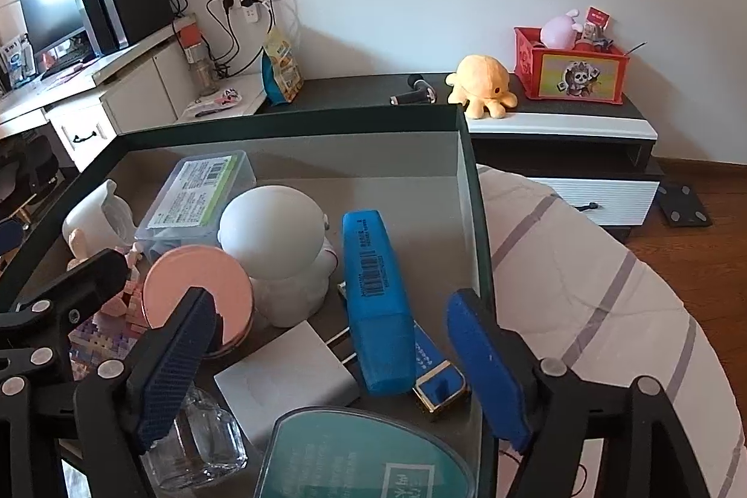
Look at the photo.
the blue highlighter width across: 2.5 cm.
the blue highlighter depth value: 14.7 cm.
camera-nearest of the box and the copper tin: The copper tin.
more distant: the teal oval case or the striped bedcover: The striped bedcover.
